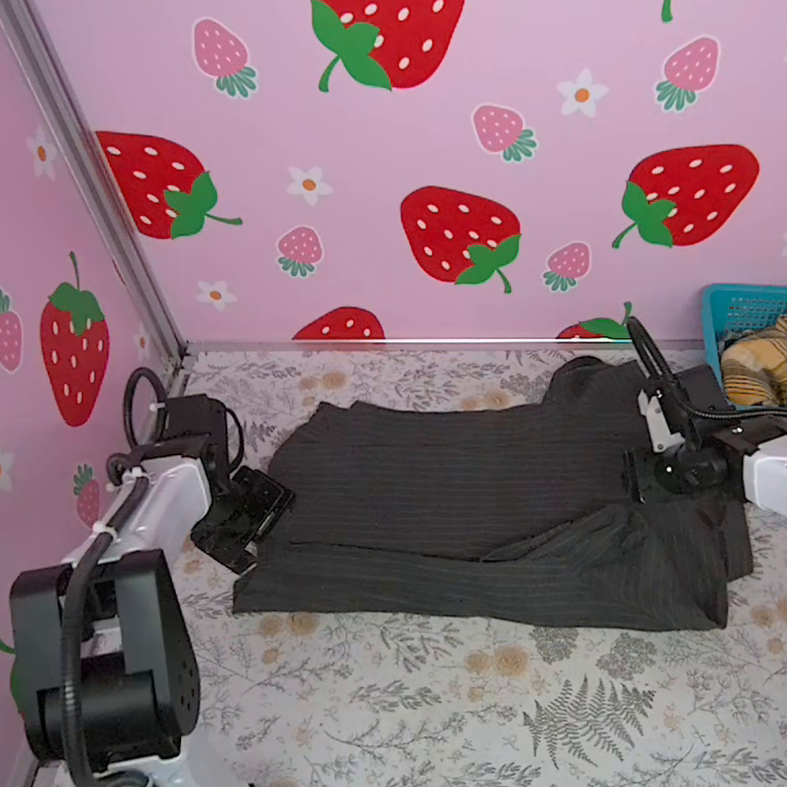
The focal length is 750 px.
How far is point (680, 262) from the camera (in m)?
1.144
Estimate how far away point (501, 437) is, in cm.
110.7
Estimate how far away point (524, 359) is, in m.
1.224
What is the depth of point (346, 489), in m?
1.054
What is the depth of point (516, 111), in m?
0.971
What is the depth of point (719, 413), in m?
0.760
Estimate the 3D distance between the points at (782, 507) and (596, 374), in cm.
53.7
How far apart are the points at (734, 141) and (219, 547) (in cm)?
84.1
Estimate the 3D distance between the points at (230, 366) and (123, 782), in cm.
78.8
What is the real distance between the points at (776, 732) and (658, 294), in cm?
65.0
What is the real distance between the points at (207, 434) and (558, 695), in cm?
49.0
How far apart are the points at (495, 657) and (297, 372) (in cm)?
56.4
